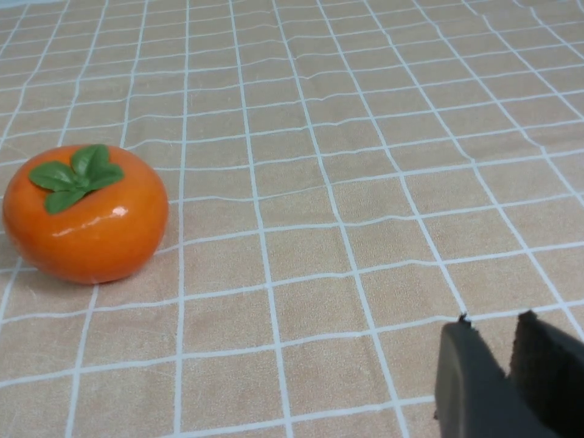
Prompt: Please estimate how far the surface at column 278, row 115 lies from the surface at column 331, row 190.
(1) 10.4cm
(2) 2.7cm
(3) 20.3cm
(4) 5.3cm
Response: 1

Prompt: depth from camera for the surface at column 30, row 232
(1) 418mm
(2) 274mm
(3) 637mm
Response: 2

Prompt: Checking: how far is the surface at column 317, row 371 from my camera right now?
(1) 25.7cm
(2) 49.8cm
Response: 1

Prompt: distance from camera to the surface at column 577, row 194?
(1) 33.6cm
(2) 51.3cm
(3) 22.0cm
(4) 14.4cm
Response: 1

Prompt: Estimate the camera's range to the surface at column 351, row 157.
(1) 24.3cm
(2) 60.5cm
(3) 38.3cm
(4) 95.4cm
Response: 3

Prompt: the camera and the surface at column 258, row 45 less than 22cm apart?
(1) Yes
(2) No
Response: 2

